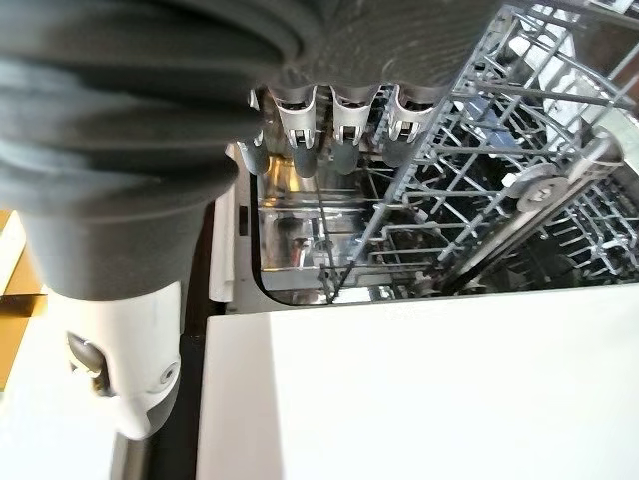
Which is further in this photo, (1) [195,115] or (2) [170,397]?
(2) [170,397]

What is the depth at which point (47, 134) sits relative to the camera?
0.047 metres

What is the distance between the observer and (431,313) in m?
0.222

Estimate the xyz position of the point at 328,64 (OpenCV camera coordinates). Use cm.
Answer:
(0.5, -3.8, 6.3)

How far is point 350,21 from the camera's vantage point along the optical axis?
54 mm

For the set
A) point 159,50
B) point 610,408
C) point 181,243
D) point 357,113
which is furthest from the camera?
point 610,408

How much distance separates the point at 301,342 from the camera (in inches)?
7.42

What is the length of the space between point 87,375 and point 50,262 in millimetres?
26

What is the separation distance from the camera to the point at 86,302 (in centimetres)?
6.0

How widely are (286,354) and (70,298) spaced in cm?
13.6

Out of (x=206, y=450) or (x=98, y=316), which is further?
(x=206, y=450)

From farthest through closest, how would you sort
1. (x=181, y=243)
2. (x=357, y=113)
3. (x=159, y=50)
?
1. (x=357, y=113)
2. (x=181, y=243)
3. (x=159, y=50)

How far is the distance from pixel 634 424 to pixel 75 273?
0.322 meters

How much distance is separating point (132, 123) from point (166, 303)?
0.038 meters

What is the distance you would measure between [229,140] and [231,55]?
0.046 feet

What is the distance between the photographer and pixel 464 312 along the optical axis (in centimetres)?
22.9

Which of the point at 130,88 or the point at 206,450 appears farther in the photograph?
the point at 206,450

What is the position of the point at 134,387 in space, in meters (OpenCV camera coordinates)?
(-0.039, 0.030, 0.072)

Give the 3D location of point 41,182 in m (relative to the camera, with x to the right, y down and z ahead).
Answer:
(-0.041, -0.011, 0.050)

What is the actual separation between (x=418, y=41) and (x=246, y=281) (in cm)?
18.0

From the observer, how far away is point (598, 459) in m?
0.190

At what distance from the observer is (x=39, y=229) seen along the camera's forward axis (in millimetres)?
55

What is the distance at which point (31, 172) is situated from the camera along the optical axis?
0.049 metres
